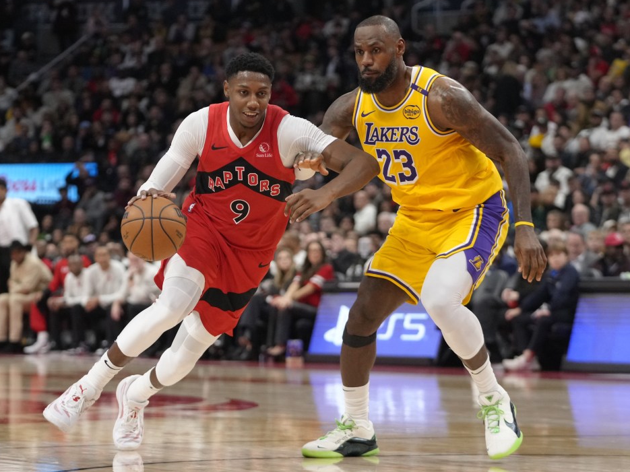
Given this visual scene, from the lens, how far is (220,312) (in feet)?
18.2

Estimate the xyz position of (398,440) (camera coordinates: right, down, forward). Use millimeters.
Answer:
(452, 1108, 5662)

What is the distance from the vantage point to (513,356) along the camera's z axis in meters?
11.8

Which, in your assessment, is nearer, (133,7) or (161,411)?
(161,411)

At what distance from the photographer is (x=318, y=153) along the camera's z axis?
521cm

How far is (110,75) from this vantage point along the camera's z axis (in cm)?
2245

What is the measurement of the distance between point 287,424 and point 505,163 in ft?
7.28

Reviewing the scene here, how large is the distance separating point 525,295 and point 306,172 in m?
6.86

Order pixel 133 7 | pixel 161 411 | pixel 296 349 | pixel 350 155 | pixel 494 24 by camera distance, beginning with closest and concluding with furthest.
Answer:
1. pixel 350 155
2. pixel 161 411
3. pixel 296 349
4. pixel 494 24
5. pixel 133 7

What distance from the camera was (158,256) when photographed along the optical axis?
5.02 m

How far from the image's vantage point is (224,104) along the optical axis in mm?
5588

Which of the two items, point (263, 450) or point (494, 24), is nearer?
point (263, 450)

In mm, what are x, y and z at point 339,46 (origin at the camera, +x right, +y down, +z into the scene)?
(474, -3617, 19923)

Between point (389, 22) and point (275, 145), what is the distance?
2.78 ft

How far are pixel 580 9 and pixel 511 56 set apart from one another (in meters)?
1.50

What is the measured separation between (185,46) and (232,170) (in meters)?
16.8

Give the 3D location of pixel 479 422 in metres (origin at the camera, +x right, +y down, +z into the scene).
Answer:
(1.02, 1.16, 6.52)

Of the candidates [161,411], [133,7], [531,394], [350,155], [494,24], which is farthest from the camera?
[133,7]

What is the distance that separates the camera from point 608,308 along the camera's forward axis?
35.5 feet

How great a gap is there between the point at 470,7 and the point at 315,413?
15.2 meters

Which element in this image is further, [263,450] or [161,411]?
[161,411]

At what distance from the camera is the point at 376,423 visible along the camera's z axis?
651 centimetres

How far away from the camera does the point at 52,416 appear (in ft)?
16.9
